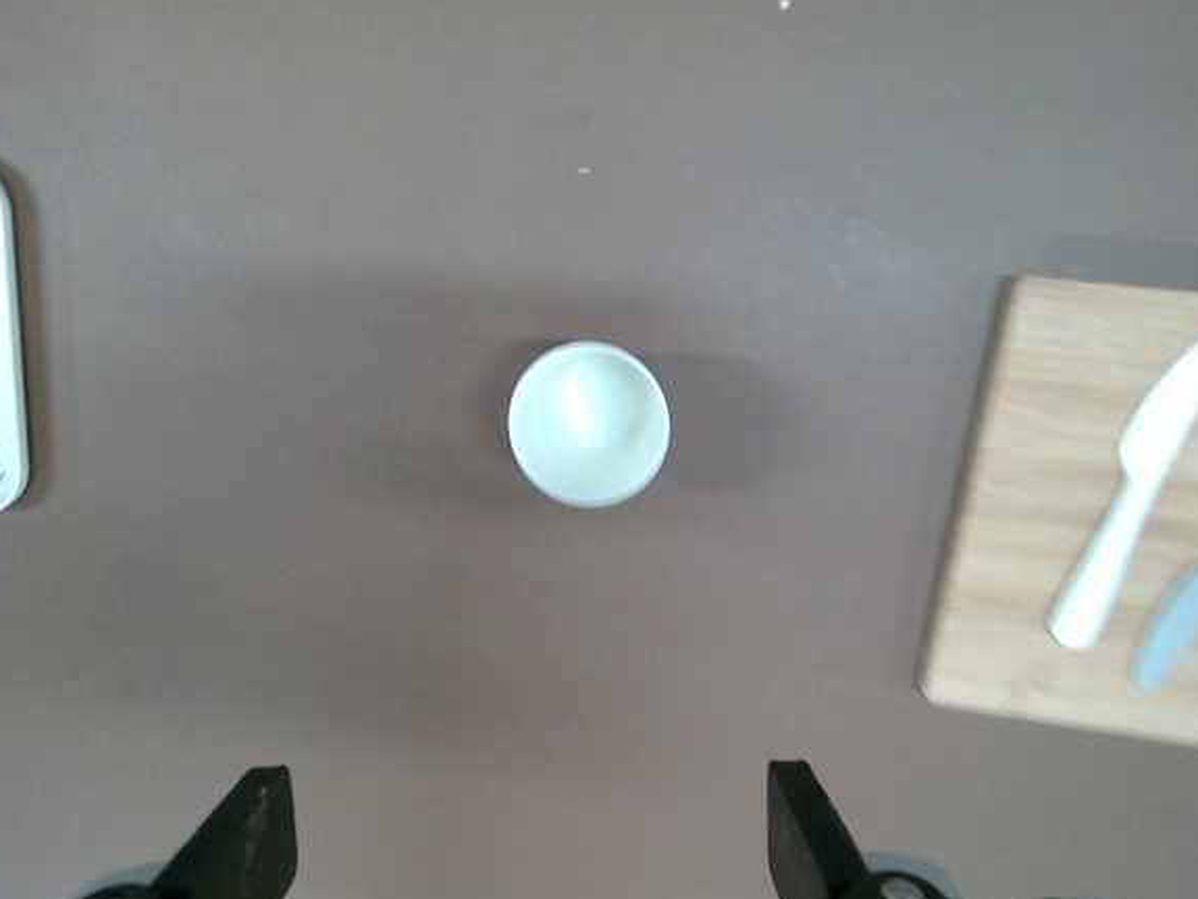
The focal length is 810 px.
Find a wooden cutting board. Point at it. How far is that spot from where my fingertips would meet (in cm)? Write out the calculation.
Where the fingertips would meet: at (530, 777), depth: about 16.4 cm
Wooden cutting board: at (1045, 544), depth: about 42.7 cm
Forward = object depth - fingertip depth = 42.7 - 16.4 = 26.3 cm
Right of the fingertips: about 25.7 cm
Down from the fingertips: about -2.8 cm
Total distance = sqrt(forward^2 + right^2 + down^2) = sqrt(26.3^2 + 25.7^2 + (-2.8)^2) = 36.9 cm
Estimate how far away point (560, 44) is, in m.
0.416
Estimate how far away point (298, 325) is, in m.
0.470
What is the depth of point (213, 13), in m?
0.436
